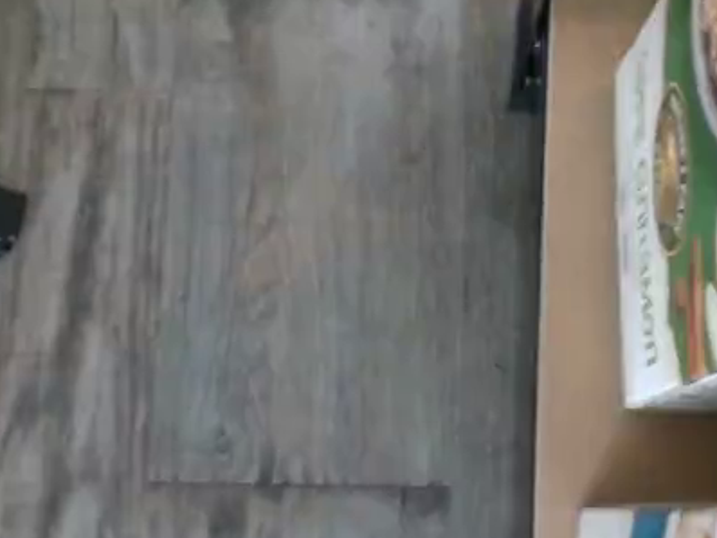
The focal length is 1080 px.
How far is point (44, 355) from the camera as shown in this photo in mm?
483

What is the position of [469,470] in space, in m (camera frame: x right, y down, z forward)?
(0.048, 0.087, 0.461)

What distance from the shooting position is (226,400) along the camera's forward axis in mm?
473

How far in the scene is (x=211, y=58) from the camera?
51.3 centimetres

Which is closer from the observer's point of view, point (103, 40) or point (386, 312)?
point (386, 312)

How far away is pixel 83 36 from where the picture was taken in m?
0.520

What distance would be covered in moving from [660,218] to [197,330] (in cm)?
22.8

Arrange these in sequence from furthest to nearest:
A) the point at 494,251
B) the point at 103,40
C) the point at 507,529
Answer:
the point at 103,40 > the point at 494,251 > the point at 507,529

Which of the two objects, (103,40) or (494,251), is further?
(103,40)

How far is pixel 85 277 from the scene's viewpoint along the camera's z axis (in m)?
0.491

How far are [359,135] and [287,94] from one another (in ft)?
0.128

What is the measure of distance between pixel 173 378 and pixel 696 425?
0.223m

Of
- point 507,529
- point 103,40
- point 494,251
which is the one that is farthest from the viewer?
point 103,40

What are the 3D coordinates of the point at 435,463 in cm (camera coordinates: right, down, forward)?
(3.3, 8.4, 46.2)

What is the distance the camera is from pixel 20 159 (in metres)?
0.507

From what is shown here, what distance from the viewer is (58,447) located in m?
0.472

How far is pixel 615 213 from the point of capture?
0.402 metres

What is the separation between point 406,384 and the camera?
47.1 centimetres

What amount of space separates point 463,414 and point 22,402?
0.634 feet

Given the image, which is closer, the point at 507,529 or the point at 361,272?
the point at 507,529

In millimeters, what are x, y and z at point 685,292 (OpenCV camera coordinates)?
(91, 7, 301)

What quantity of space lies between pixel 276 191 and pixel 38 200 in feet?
0.355
